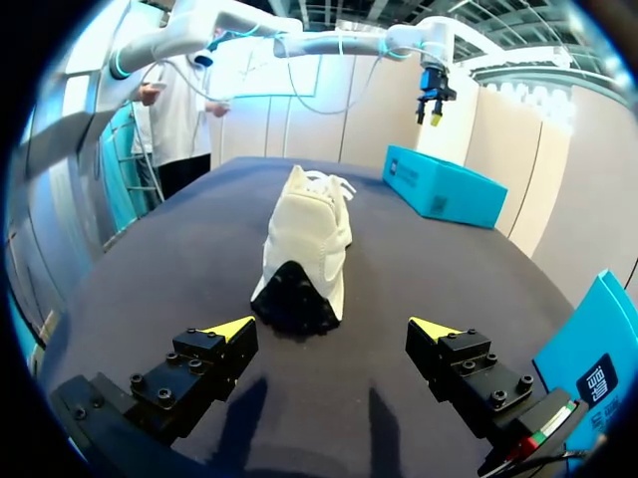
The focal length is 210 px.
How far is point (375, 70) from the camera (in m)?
1.353
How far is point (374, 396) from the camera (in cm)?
13.5
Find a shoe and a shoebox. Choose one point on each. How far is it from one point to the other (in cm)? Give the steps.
Shoe: at (297, 296), depth ≈ 15.7 cm
Shoebox: at (446, 191), depth ≈ 45.2 cm
Gap in the image plane ≈ 35.0 cm
Depth gap = 45.2 - 15.7 = 29.5 cm
Distance = sqrt(gap in the image plane^2 + depth gap^2) = sqrt(35.0^2 + 29.5^2) = 45.8 cm
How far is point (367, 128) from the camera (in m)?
1.675
